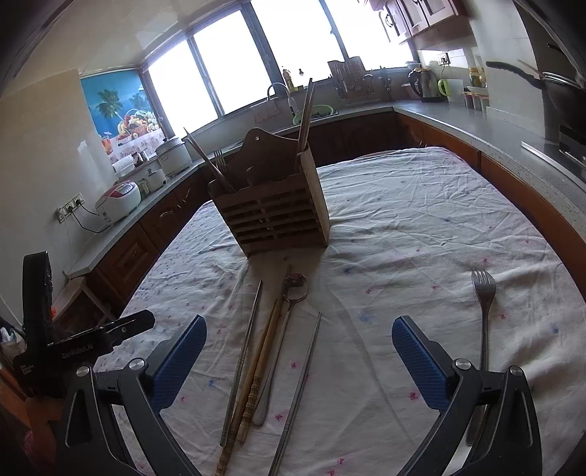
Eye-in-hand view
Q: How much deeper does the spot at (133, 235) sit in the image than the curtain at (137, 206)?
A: I can't find the curtain in this picture.
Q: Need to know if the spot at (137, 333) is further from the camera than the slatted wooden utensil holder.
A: no
